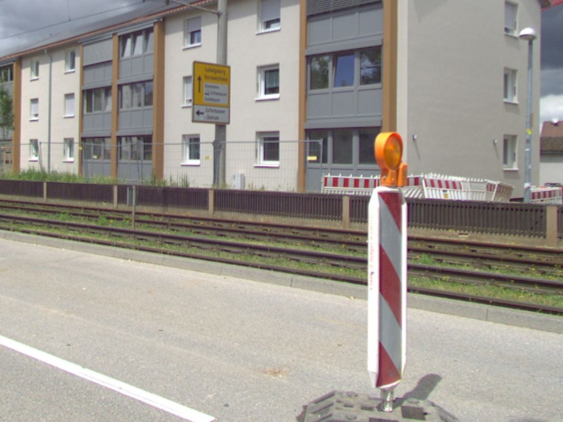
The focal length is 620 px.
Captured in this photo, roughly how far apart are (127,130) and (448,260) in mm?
22993

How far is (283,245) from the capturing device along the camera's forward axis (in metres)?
11.7

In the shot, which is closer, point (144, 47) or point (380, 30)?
point (380, 30)

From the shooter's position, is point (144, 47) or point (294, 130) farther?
point (144, 47)

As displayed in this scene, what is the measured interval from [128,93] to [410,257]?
23443 mm

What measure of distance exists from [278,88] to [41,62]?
20524 mm

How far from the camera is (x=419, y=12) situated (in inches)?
809

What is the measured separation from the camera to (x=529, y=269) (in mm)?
9642

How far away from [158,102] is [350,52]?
1066 centimetres

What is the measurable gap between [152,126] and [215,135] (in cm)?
404

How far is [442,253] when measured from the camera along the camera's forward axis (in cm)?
1030

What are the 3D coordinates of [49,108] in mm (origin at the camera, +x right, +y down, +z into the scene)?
(-14346, -6072, 36190)

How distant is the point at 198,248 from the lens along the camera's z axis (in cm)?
1098

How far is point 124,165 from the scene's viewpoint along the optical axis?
3040cm

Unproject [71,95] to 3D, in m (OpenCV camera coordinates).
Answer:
(-12.33, -6.55, 34.49)

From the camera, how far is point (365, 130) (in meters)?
20.9

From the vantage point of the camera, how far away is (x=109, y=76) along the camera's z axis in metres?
31.1

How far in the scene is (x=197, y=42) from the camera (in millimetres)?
29882

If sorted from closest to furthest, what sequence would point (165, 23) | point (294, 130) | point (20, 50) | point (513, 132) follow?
point (294, 130), point (513, 132), point (165, 23), point (20, 50)

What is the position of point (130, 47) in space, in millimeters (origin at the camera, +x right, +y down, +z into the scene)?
(-7507, -7909, 29605)

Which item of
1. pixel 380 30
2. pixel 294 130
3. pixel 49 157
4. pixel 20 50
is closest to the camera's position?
pixel 380 30

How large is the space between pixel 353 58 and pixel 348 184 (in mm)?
7286
